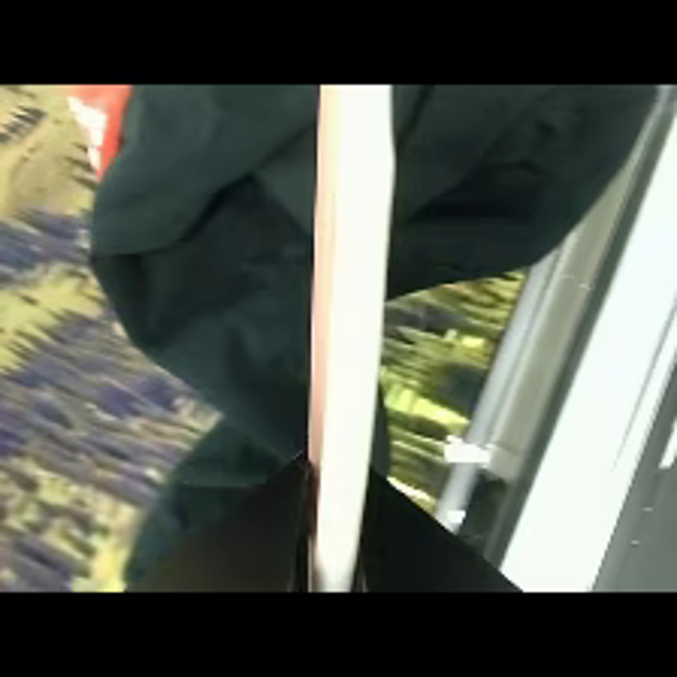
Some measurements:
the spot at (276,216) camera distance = 35 cm.
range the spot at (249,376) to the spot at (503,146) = 16 cm.
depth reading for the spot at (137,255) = 36 cm.
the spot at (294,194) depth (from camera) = 35 cm.
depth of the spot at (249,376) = 34 cm.
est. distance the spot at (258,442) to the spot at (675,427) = 20 cm.
